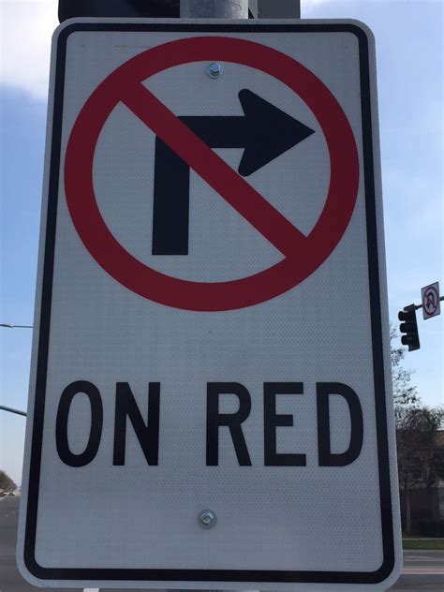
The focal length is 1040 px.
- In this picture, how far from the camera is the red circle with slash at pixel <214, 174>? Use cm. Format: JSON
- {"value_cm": 143}
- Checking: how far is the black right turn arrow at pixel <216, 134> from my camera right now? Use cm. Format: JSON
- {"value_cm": 145}
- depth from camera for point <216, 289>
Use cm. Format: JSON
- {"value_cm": 138}
